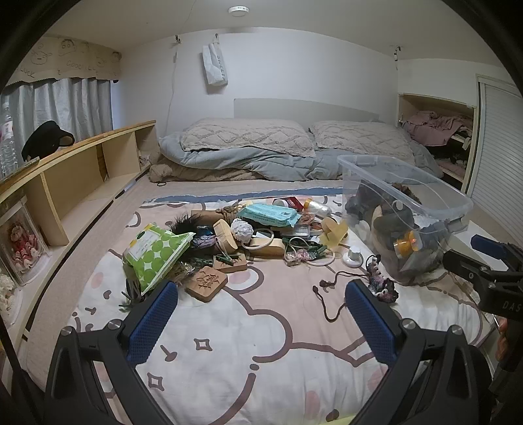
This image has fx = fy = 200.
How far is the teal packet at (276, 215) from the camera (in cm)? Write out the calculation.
Real size ≈ 14.6 cm
Endpoints: (240, 210), (298, 219)
Apparent size = √((298 - 240)² + (219 - 210)²) = 59 px
Depth = focal length × real size / apparent size = 200 × 14.6 / 59 = 49.5 cm
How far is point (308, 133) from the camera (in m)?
1.196
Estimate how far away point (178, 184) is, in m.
0.900
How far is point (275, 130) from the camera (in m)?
0.953
